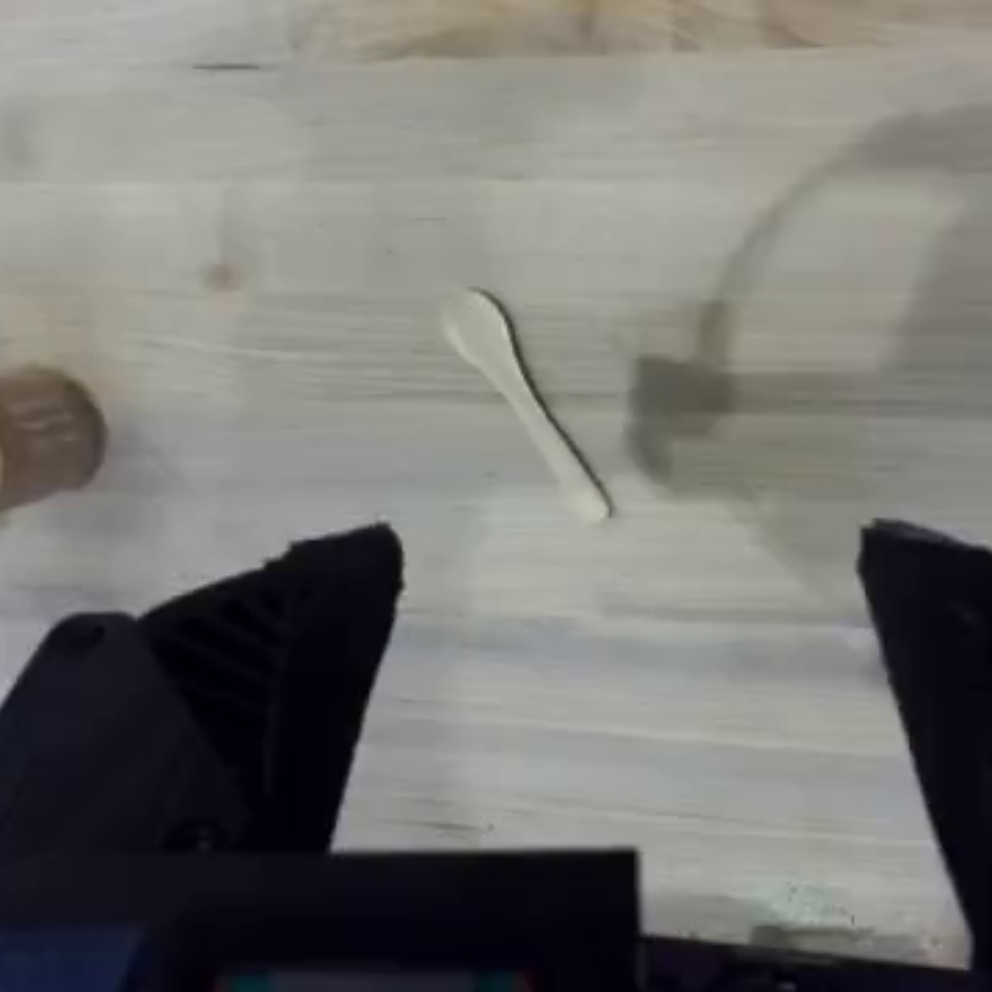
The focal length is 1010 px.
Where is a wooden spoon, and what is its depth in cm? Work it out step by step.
Position in the image: (480, 332)
Opposite edges: (458, 298), (605, 519)
Size in the image = √((605 − 458)² + (519 − 298)²) = 265 px
Physical size ≈ 10.9 cm
Depth = focal length × physical size ÷ size in the image = 1010 × 10.9 ÷ 265 = 41.5 cm
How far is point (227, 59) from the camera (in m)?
0.411
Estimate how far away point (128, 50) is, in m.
0.417
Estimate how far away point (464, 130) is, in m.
0.401
